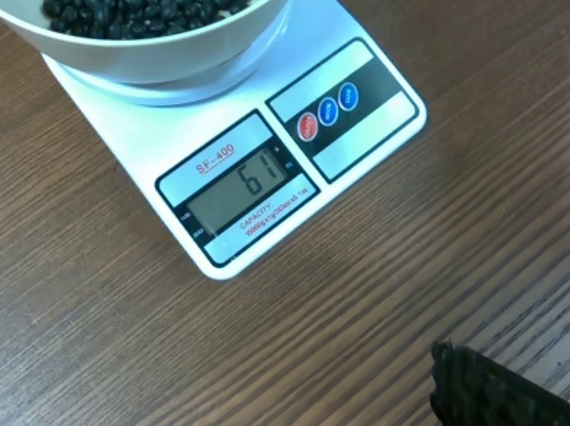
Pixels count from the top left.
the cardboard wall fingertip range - not found
